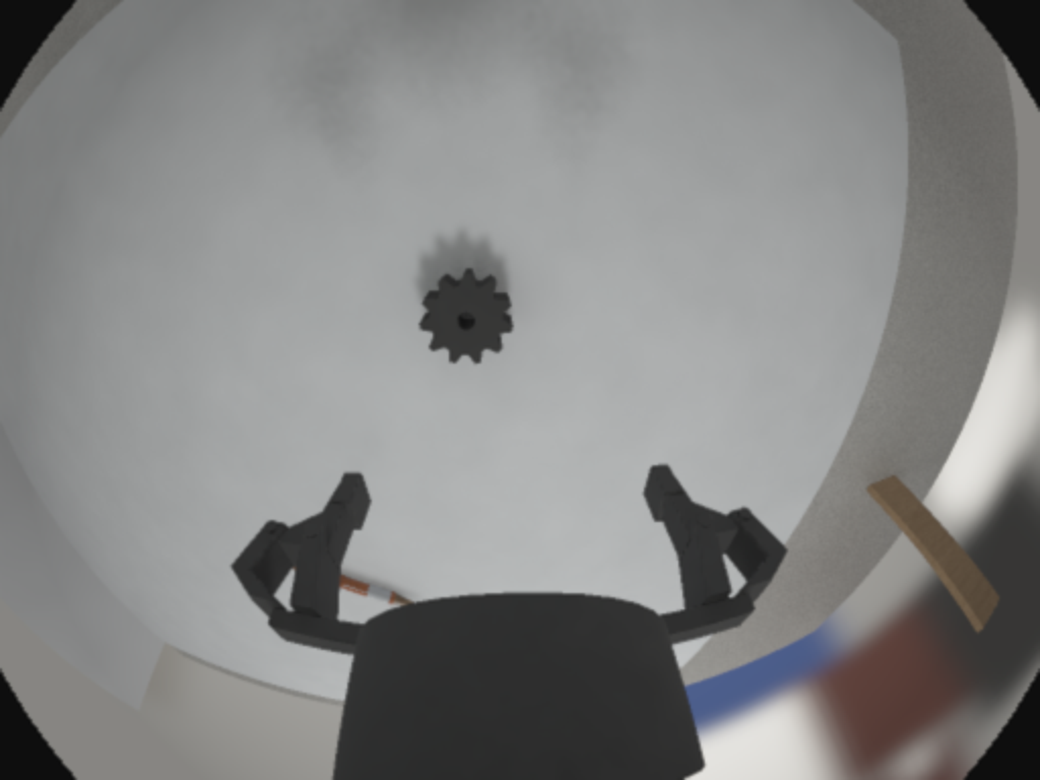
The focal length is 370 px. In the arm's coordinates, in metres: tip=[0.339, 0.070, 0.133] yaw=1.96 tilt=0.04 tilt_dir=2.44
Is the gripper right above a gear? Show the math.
Gear: pixel (474, 303)
Where the gripper would land: (496, 356)
Gap right in the picture ≈ -0.010 m
Gap up in the picture ≈ 0.038 m
Picture right, in the arm's axes = (cos(yaw), sin(yaw)) = (cos(1.96), sin(1.96)) = (-0.379, 0.925)
Picture up, in the arm's axes = (-sin(yaw), cos(yaw)) = (-0.925, -0.379)
Move = gap right × picture right + gap up × picture up = -0.010 × (-0.379, 0.925) + 0.038 × (-0.925, -0.379) = (-0.031, -0.024) m
New position = tip + move = (0.339, 0.070) + (-0.031, -0.024) = (0.308, 0.046) m
Length of the move = √((-0.031)² + (-0.024)²) = 0.039 m
Lined up (within 0.02 m)? 0.039 ≥ 0.02, so no
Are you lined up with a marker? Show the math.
Marker: pixel (372, 592)
Where the gripper would land: (496, 356)
Gap right in the picture ≈ -0.135 m
Gap up in the picture ≈ -0.237 m
Picture right, in the arm's axes = (cos(yaw), sin(yaw)) = (cos(1.96), sin(1.96)) = (-0.379, 0.925)
Picture up, in the arm's axes = (-sin(yaw), cos(yaw)) = (-0.925, -0.379)
Move = gap right × picture right + gap up × picture up = -0.135 × (-0.379, 0.925) + (-0.237) × (-0.925, -0.379) = (0.270, -0.035) m
New position = tip + move = (0.339, 0.070) + (0.270, -0.035) = (0.609, 0.035) m
Length of the move = √(0.270² + (-0.035)²) = 0.272 m
Lined up (within 0.02 m)? 0.272 ≥ 0.02, so no
